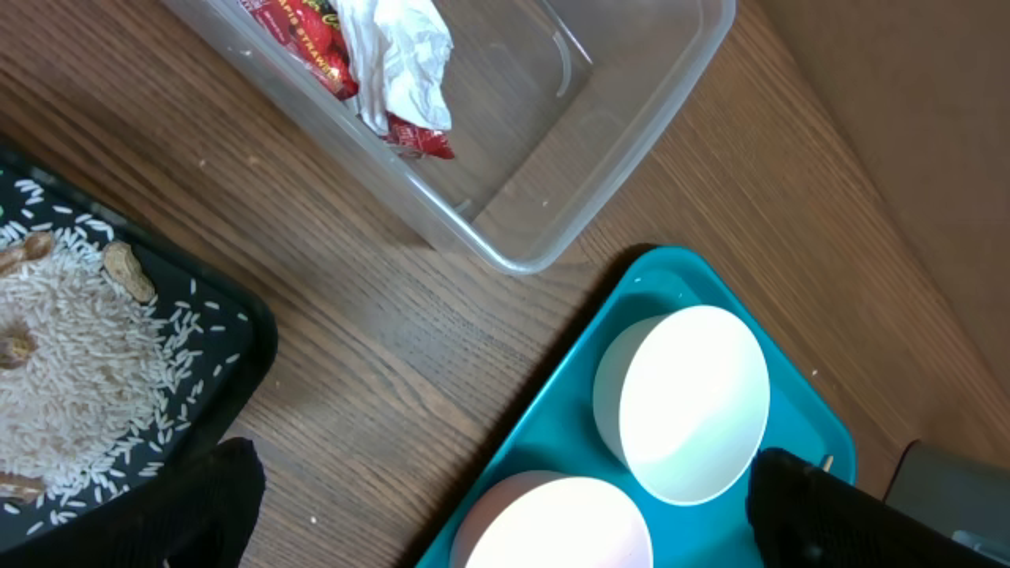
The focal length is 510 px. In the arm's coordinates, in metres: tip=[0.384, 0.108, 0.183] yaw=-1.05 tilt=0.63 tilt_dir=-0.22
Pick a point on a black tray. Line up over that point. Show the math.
Black tray: at (174, 269)
Spot straight below the gripper: (344, 346)
Gap right in the image ~ -0.075 m
Gap up in the image ~ 0.038 m
Image right, in the arm's axes = (cos(yaw), sin(yaw)) = (cos(-1.05), sin(-1.05)) = (0.498, -0.867)
Image up, in the arm's axes = (-sin(yaw), cos(yaw)) = (0.867, 0.498)
Move = gap right * image right + gap up * image up = -0.075 * (0.498, -0.867) + 0.038 * (0.867, 0.498) = (-0.004, 0.084) m
Goal = tip + move = (0.384, 0.108) + (-0.004, 0.084) = (0.380, 0.192) m
Length of the move = sqrt((-0.004)**2 + 0.084**2) = 0.084 m
Lined up before the move (within 0.02 m)? 0.084 >= 0.02, so no
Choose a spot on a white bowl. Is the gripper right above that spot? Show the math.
White bowl: at (682, 393)
Spot straight below the gripper: (344, 346)
Gap right in the image ~ 0.216 m
Gap up in the image ~ -0.039 m
Image right, in the arm's axes = (cos(yaw), sin(yaw)) = (cos(-1.05), sin(-1.05)) = (0.498, -0.867)
Image up, in the arm's axes = (-sin(yaw), cos(yaw)) = (0.867, 0.498)
Move = gap right * image right + gap up * image up = 0.216 * (0.498, -0.867) + (-0.039) * (0.867, 0.498) = (0.074, -0.207) m
Goal = tip + move = (0.384, 0.108) + (0.074, -0.207) = (0.458, -0.099) m
Length of the move = sqrt(0.074**2 + (-0.207)**2) = 0.220 m
Lined up (within 0.02 m)? 0.220 >= 0.02, so no
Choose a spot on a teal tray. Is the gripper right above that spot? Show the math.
Teal tray: at (671, 283)
Spot straight below the gripper: (344, 346)
Gap right in the image ~ 0.215 m
Gap up in the image ~ 0.035 m
Image right, in the arm's axes = (cos(yaw), sin(yaw)) = (cos(-1.05), sin(-1.05)) = (0.498, -0.867)
Image up, in the arm's axes = (-sin(yaw), cos(yaw)) = (0.867, 0.498)
Move = gap right * image right + gap up * image up = 0.215 * (0.498, -0.867) + 0.035 * (0.867, 0.498) = (0.137, -0.169) m
Goal = tip + move = (0.384, 0.108) + (0.137, -0.169) = (0.521, -0.061) m
Length of the move = sqrt(0.137**2 + (-0.169)**2) = 0.218 m
Lined up (within 0.02 m)? 0.218 >= 0.02, so no
